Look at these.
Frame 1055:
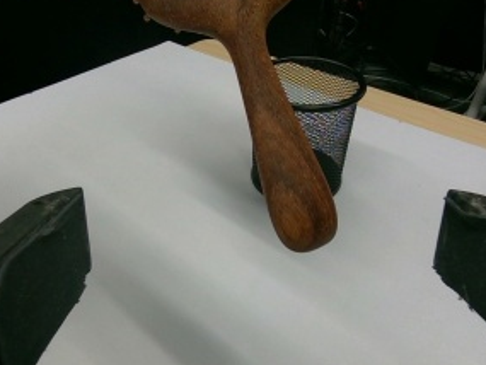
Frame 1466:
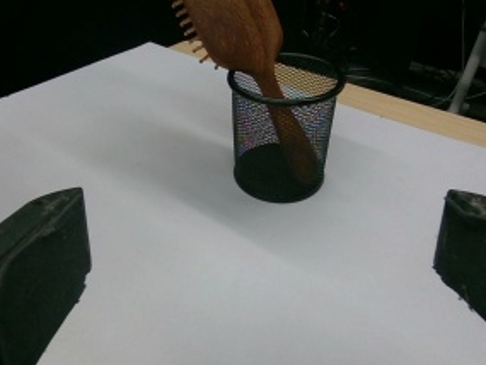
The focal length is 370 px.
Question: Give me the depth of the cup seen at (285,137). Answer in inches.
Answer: 10.9 inches

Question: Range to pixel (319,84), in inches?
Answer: 12.2 inches

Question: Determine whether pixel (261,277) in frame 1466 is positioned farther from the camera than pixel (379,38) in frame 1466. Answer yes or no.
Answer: no

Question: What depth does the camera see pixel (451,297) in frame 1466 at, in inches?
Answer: 9.8 inches

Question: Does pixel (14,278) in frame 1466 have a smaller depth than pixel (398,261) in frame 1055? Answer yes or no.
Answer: yes

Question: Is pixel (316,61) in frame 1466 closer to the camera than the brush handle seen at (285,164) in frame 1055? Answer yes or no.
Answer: no

